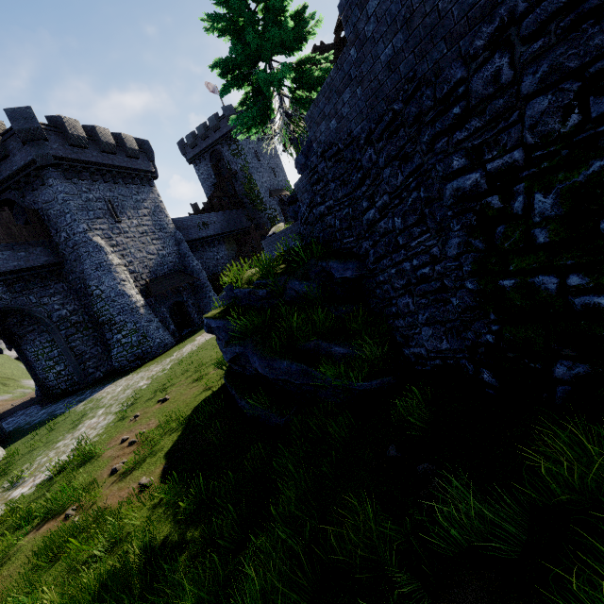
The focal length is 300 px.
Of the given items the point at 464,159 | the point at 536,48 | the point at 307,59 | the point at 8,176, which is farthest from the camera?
the point at 8,176

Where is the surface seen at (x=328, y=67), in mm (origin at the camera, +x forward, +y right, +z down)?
(11070, 986, -8597)

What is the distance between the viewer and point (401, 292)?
19.7 ft

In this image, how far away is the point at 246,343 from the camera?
26.3 feet

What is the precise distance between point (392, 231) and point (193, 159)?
48431 mm

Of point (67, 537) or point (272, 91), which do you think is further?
point (272, 91)

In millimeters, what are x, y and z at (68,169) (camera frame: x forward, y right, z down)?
(19984, -15457, -8774)

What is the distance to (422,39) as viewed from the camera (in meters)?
4.21

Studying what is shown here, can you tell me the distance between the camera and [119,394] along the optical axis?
15797 mm

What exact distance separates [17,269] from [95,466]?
15.8 m

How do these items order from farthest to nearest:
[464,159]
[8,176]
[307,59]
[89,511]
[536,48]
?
[8,176] → [307,59] → [89,511] → [464,159] → [536,48]

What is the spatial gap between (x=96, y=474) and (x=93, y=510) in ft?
6.12

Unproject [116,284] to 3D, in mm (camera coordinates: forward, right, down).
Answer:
(20797, -12771, -1202)

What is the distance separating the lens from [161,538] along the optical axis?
5742 millimetres

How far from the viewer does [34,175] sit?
1914 centimetres

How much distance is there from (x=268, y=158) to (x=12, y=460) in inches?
1803

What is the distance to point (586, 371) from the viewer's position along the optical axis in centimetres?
314

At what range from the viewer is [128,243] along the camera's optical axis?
76.4ft

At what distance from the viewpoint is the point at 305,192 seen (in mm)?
10734

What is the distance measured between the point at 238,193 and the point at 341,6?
42491 millimetres

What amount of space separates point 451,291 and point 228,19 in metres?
13.0

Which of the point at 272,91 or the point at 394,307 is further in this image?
the point at 272,91

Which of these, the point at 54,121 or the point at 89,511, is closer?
the point at 89,511
